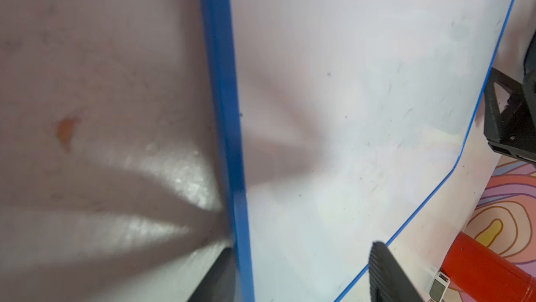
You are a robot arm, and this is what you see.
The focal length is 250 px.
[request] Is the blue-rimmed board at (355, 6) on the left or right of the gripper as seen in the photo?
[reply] I'm going with right.
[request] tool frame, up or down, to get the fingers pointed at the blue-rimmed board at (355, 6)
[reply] Shift up.
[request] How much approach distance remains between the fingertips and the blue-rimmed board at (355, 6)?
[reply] 1.5 in.
